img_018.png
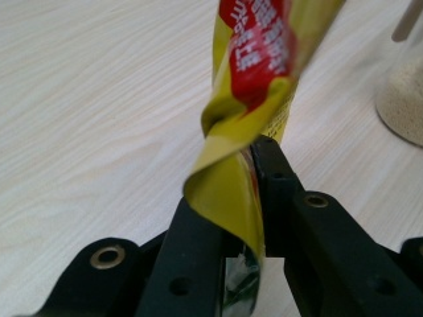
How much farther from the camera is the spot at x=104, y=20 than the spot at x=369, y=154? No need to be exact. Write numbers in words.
One hundred twenty millimetres
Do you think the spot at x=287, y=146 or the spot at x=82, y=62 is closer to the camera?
The spot at x=287, y=146
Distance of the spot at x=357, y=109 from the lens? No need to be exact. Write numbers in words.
Two hundred twenty-three millimetres
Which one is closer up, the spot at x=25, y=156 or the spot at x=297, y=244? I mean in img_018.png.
The spot at x=297, y=244
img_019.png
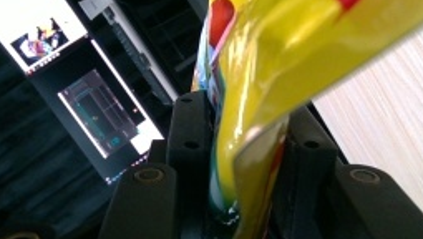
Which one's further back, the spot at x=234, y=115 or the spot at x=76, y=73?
The spot at x=76, y=73
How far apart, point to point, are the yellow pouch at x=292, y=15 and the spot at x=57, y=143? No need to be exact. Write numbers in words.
Two thousand one hundred seventy-two millimetres
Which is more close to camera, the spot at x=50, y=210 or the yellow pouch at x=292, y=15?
The yellow pouch at x=292, y=15
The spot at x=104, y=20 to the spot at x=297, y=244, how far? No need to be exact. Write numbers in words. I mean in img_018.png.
Three hundred thirty millimetres
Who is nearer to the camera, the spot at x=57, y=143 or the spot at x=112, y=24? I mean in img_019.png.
The spot at x=112, y=24
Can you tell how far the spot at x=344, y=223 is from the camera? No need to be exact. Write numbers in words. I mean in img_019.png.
Seventy millimetres
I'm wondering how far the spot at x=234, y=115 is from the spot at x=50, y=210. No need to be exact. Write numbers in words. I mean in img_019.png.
Two thousand two hundred forty-seven millimetres
